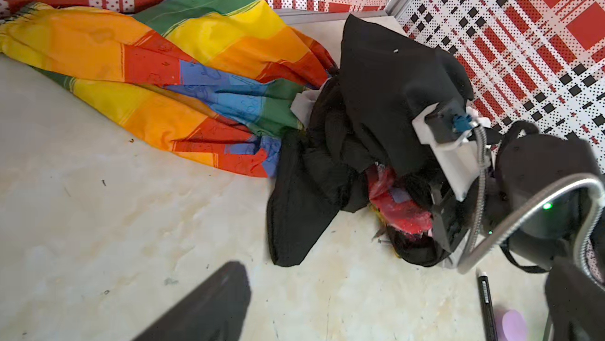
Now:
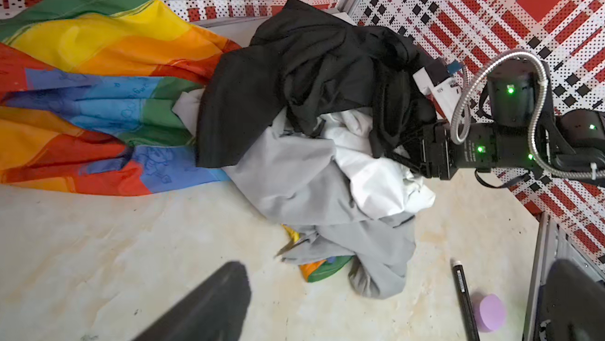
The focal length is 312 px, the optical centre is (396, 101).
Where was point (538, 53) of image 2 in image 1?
[582, 81]
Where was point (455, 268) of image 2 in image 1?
[480, 279]
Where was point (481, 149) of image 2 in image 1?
moved
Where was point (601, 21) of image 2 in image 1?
out of view
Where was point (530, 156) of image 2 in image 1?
moved
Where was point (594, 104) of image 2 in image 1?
out of view
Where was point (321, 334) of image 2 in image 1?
[358, 317]
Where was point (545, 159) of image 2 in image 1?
moved
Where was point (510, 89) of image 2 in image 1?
moved
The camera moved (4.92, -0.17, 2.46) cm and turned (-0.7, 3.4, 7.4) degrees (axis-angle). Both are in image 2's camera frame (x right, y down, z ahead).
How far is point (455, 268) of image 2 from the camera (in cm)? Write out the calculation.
Match in image 1: (480, 279)
Lens distortion: small, but non-square pixels can throw off triangulation
Depth by eye ≈ 51.4 cm
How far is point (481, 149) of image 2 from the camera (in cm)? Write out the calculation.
Match in image 1: it moved, so can't triangulate
Depth by eye ≈ 38.4 cm
